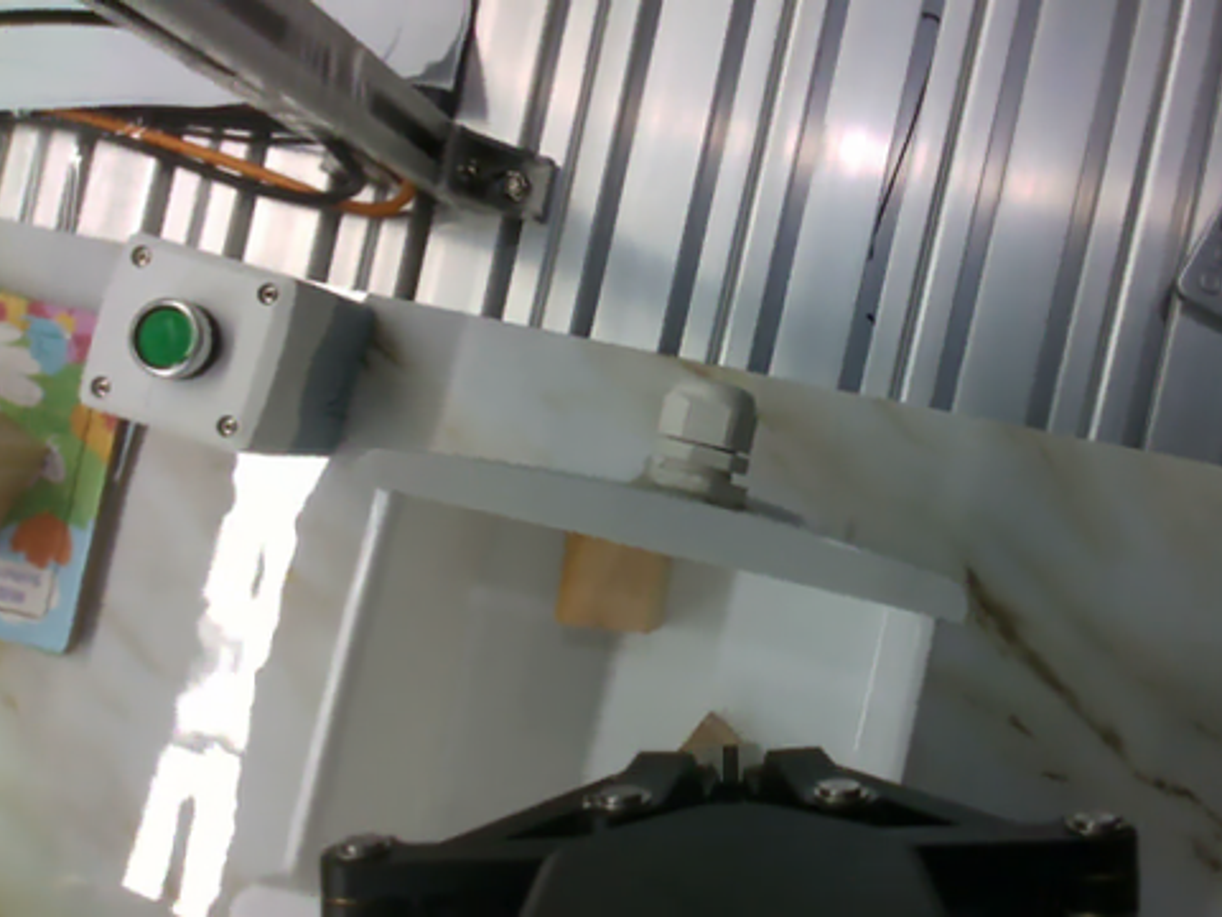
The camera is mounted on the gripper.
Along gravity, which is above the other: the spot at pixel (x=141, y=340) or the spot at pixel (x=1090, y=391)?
The one that's higher is the spot at pixel (x=141, y=340).
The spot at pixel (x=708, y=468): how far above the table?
Measured up from the table, the spot at pixel (x=708, y=468) is at 16.8 cm.
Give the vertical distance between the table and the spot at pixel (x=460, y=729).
Measured up from the table, the spot at pixel (x=460, y=729) is at 10.7 cm.
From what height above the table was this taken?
The lens's height over the table is 48.8 cm.
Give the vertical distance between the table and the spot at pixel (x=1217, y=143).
Measured up from the table, the spot at pixel (x=1217, y=143) is at 0.0 cm.
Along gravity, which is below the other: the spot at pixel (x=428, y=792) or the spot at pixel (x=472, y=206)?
The one that's lower is the spot at pixel (x=472, y=206).
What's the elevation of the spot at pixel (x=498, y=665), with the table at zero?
Relative to the table, the height of the spot at pixel (x=498, y=665) is 10.7 cm.
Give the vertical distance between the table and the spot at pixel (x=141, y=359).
Measured up from the table, the spot at pixel (x=141, y=359) is at 8.3 cm.
